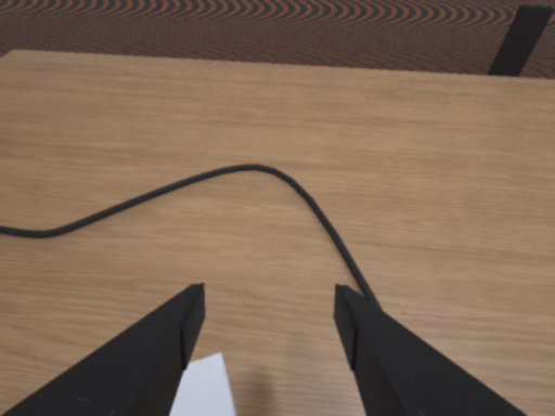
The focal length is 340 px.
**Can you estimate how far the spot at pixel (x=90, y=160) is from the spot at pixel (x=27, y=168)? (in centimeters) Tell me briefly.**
approx 5.5 centimeters

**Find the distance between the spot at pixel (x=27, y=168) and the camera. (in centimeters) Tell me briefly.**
Close to 31.4 centimeters.

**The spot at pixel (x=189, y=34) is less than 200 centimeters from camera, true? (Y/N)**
N

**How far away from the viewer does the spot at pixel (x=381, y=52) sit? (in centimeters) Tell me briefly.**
237.4 centimeters from the camera.

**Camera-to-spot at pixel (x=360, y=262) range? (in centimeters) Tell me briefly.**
24.6 centimeters from the camera.

